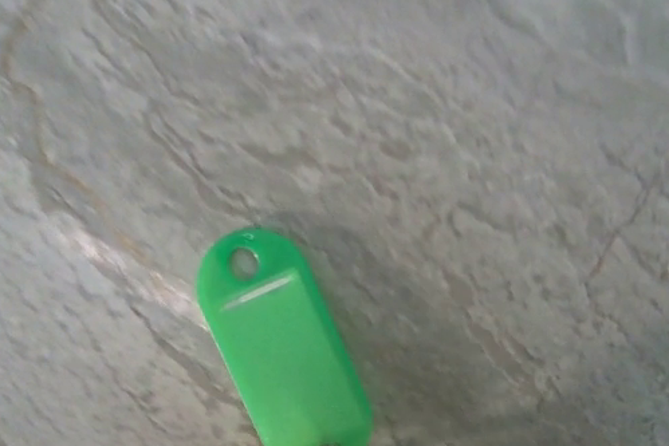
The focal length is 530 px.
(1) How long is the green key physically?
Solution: 43 millimeters.
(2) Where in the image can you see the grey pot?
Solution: I can't tell, because I don't see any grey pot.
